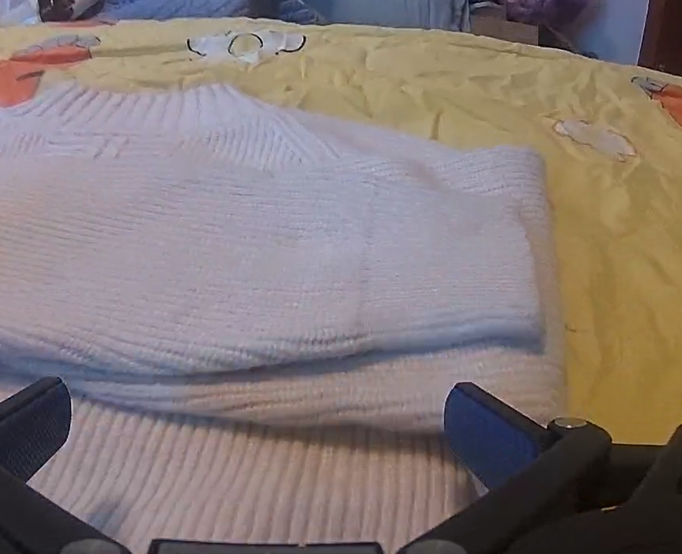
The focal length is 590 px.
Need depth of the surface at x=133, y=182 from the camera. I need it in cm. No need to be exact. 26 cm.
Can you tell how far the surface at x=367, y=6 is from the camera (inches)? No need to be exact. 57 in.
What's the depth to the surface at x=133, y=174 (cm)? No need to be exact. 27 cm.
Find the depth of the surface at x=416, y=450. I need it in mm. 174 mm.
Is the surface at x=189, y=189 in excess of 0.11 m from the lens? Yes.
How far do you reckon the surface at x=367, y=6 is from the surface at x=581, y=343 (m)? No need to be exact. 1.45 m.
